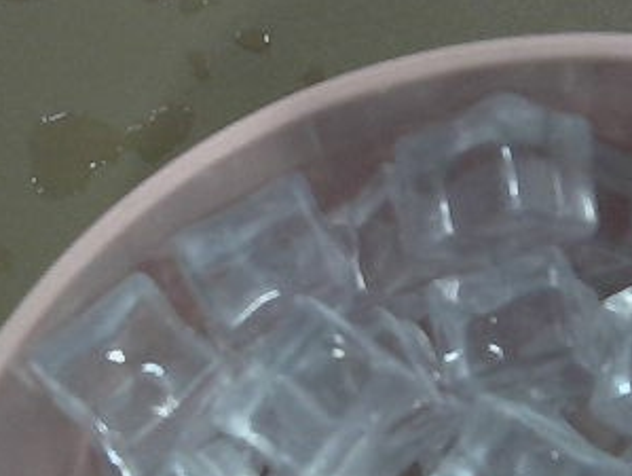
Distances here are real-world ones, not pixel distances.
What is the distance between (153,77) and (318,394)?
0.10 metres

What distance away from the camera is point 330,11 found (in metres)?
0.23

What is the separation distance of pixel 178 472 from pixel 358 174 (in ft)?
0.25

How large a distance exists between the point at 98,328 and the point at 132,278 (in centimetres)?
1.3

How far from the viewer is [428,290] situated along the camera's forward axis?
19.6 cm

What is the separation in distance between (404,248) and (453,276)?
11mm

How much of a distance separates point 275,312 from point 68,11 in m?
0.10

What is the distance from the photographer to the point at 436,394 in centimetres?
18.7

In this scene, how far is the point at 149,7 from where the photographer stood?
0.791ft

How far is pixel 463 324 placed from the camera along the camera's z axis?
190mm

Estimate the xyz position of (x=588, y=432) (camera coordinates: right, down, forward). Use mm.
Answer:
(51, 36, 181)

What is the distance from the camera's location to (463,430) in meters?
0.18

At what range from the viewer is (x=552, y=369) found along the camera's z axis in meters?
0.18

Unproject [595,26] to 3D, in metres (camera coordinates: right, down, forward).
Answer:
(0.064, -0.048, 0.224)

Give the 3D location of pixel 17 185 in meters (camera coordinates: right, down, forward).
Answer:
(-0.074, -0.013, 0.245)

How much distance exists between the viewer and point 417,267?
0.20m

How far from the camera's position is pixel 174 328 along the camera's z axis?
0.20m

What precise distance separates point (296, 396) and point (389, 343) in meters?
0.02
